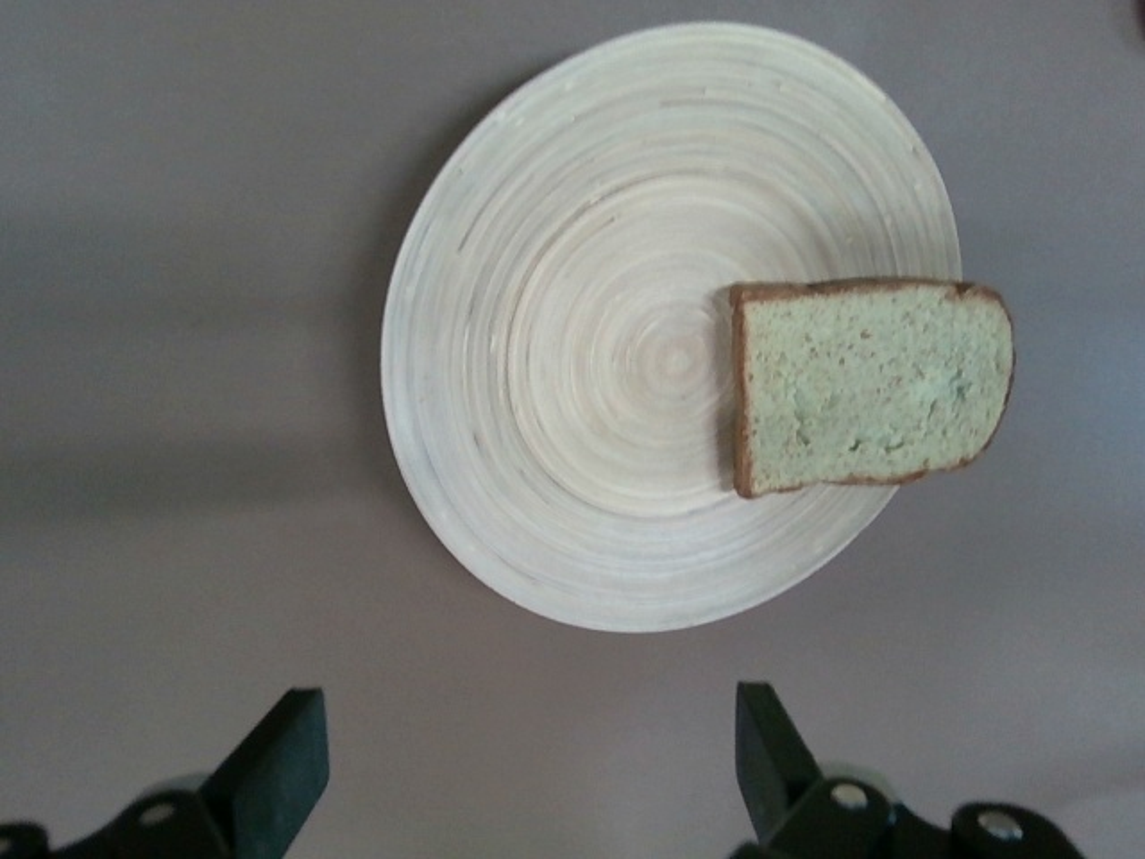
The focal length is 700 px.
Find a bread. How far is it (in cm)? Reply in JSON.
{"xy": [877, 380], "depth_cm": 36.1}
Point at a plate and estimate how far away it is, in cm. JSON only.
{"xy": [682, 161], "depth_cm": 32.1}
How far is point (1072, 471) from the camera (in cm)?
48.6
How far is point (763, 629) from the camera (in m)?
0.460
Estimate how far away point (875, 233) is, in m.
0.355
